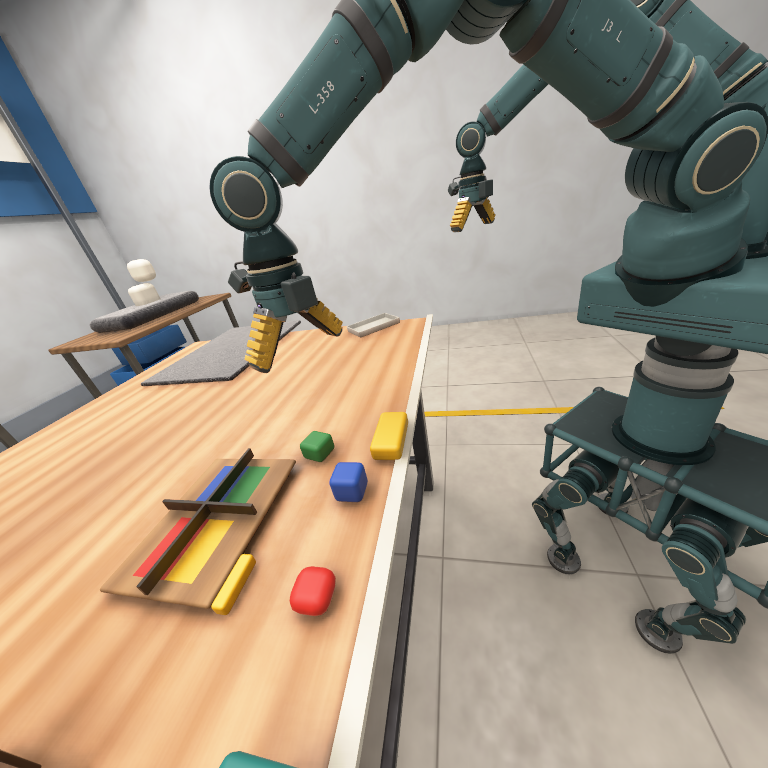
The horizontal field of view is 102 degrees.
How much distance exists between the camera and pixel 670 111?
1.204ft

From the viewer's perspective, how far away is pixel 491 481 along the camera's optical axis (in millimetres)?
1363

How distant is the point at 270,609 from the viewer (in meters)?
0.329

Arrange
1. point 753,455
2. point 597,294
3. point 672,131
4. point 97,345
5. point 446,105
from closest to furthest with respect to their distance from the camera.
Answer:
1. point 672,131
2. point 597,294
3. point 753,455
4. point 97,345
5. point 446,105

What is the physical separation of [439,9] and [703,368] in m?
0.739

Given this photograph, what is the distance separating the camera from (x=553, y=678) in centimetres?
79.6

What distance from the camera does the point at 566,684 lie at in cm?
78.2

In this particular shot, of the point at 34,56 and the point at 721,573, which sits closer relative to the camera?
the point at 721,573

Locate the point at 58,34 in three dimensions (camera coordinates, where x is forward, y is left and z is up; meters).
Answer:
(2.494, 2.638, 2.833)

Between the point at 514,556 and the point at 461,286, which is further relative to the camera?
the point at 461,286

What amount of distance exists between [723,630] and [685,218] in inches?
32.16

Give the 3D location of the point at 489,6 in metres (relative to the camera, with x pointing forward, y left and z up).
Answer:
(0.299, -0.103, 0.367)

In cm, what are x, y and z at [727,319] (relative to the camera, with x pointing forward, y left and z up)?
(46.2, -51.6, 9.7)

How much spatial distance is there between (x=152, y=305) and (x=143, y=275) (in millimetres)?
256

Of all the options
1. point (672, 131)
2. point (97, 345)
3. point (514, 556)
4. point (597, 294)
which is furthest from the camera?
point (97, 345)

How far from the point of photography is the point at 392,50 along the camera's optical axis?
0.996 ft

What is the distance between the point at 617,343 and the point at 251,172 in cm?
261.9

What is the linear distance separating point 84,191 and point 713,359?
15.584 feet

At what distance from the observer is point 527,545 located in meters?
1.097

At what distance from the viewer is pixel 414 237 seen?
276.8 cm

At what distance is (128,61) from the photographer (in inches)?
98.36

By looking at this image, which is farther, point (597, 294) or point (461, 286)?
point (461, 286)

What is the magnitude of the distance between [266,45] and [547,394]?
10.525 ft
